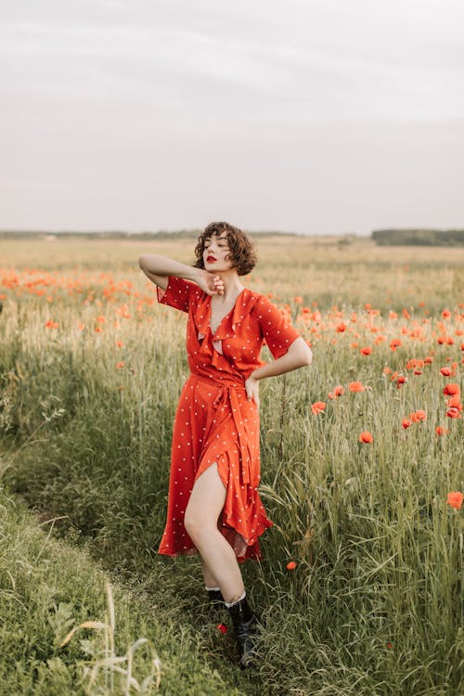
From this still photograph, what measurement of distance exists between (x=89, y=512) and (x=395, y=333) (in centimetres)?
373

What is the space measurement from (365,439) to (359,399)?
53.4 inches

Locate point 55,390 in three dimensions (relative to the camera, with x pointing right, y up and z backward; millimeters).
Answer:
(-1579, -377, -6598)

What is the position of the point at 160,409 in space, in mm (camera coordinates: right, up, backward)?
(-508, -436, -5215)

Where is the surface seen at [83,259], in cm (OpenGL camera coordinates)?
(-656, 393, -3275)

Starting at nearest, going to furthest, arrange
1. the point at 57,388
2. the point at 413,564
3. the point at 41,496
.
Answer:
the point at 413,564 → the point at 41,496 → the point at 57,388

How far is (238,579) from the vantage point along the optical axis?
335 centimetres

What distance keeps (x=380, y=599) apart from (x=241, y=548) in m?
0.77

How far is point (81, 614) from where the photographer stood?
3129 millimetres

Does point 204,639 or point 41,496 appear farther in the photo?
point 41,496

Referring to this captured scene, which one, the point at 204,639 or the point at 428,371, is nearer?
the point at 204,639

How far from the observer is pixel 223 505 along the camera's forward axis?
11.2 feet

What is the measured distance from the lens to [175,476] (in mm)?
3723

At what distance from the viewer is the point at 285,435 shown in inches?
165

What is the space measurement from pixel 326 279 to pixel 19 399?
45.9 ft

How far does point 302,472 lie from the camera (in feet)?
13.0

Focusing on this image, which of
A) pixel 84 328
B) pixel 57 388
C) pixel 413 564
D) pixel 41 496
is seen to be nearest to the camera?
pixel 413 564

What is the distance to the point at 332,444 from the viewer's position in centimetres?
380

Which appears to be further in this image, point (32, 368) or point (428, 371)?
point (32, 368)

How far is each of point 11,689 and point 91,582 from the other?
901 millimetres

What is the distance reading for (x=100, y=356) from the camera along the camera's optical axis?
6609 mm

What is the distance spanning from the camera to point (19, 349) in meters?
7.45

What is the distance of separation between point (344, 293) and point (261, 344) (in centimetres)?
1230
